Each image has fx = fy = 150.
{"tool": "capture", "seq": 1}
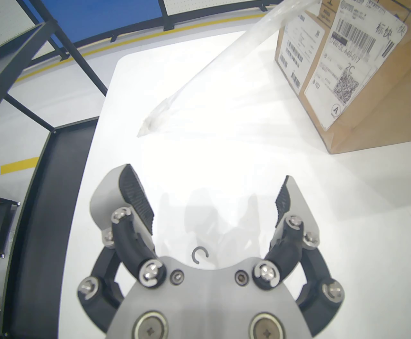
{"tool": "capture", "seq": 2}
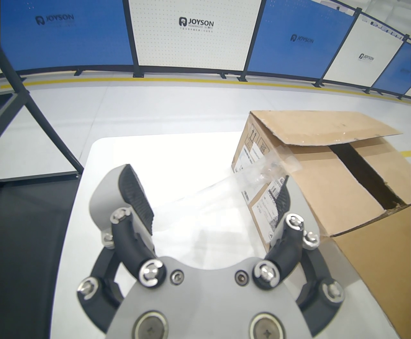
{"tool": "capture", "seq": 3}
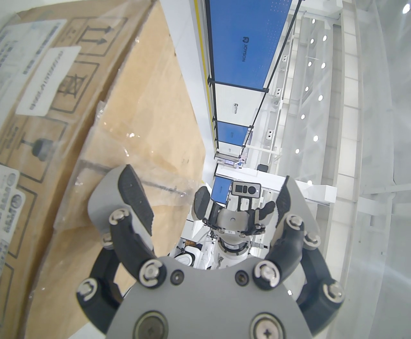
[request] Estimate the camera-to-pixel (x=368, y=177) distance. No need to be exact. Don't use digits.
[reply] Three hundred sixty-five centimetres
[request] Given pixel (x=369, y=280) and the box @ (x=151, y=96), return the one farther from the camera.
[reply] Pixel (x=369, y=280)
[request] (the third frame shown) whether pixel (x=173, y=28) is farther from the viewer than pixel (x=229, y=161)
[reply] No
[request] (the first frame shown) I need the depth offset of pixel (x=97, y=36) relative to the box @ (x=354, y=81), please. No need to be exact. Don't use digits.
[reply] One hundred sixty-two centimetres
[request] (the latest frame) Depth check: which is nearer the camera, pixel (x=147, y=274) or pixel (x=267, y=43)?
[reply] Pixel (x=147, y=274)
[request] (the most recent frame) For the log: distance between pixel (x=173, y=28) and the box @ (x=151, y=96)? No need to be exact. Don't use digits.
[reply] One hundred ninety-one centimetres
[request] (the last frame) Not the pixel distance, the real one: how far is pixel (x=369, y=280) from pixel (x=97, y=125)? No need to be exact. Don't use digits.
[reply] Five hundred sixty-five centimetres
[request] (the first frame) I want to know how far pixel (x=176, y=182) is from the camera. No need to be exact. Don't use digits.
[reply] Twenty-two centimetres
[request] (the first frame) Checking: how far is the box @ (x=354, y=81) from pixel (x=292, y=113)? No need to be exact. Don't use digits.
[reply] Ten centimetres
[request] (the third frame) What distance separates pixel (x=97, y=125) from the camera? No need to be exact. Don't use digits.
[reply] Eight centimetres
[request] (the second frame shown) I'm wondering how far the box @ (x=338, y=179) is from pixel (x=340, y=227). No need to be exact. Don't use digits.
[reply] Eight centimetres
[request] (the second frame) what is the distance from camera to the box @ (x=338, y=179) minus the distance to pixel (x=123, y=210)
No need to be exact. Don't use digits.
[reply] Thirteen centimetres
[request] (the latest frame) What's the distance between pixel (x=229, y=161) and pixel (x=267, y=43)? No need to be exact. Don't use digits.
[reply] Four hundred seventy-seven centimetres
